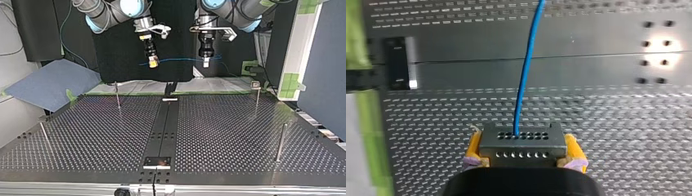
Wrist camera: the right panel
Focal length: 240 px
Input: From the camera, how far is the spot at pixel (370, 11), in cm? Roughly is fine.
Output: 46
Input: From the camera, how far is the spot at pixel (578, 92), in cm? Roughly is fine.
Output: 43
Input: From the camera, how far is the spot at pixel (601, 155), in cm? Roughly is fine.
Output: 45
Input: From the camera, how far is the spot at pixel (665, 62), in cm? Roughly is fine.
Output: 40
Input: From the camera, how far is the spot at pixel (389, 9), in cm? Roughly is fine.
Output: 45
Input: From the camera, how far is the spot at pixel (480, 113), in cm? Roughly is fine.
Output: 47
